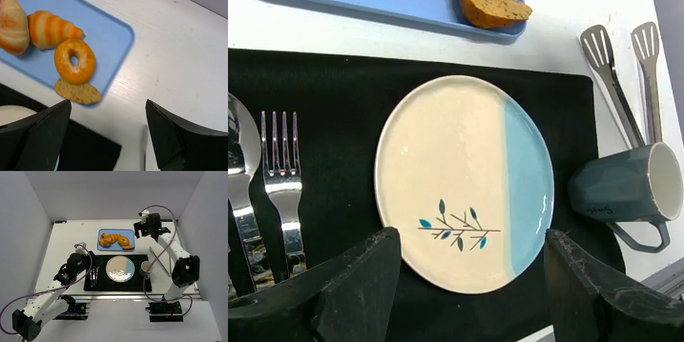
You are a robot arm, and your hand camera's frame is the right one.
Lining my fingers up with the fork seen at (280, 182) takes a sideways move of 13.9 centimetres left.
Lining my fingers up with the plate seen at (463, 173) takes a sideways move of 1.6 centimetres left.
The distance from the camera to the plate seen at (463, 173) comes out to 36.1 centimetres.
